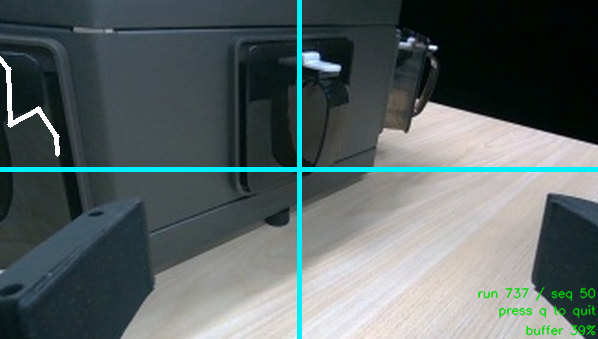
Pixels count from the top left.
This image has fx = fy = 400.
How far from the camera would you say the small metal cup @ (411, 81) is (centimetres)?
31.5
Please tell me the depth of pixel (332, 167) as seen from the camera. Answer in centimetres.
27.9
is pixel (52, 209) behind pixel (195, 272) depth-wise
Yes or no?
no
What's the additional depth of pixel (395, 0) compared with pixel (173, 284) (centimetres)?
6.8
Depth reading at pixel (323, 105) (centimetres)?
21.9
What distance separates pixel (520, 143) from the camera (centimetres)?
46.1
